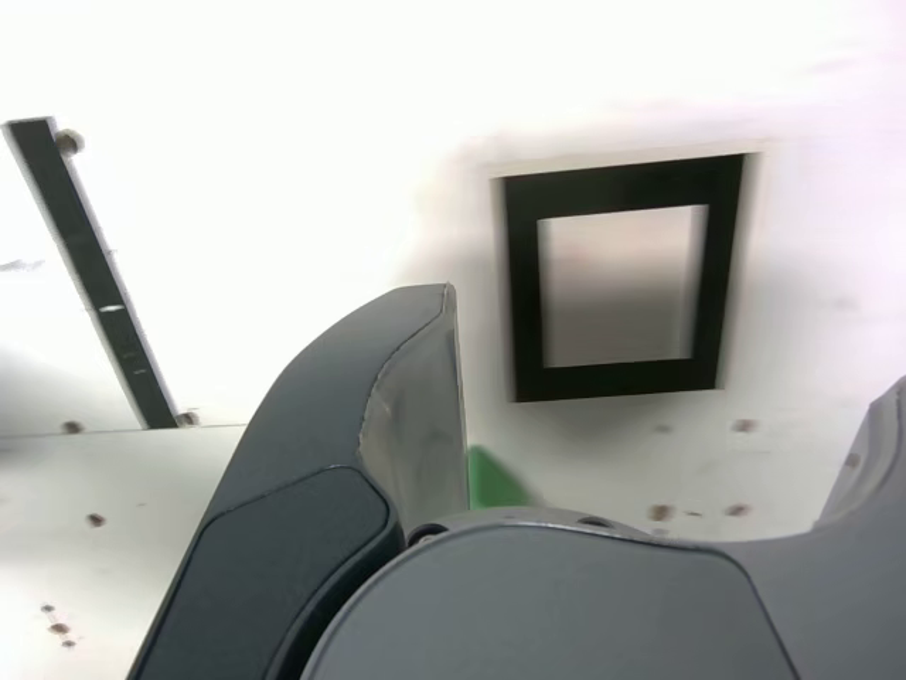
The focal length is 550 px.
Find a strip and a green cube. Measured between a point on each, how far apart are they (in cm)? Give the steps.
Strip: at (92, 278), depth ≈ 24.5 cm
Green cube: at (494, 479), depth ≈ 28.4 cm
Difference across the image ≈ 20.8 cm
Depth difference = 28.4 − 24.5 = 3.9 cm
Total distance = √(difference across the image² + depth difference²) = √(20.8² + 3.9²) = 21.2 cm
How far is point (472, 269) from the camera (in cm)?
23.5
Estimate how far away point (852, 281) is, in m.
0.230
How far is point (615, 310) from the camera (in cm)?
24.1
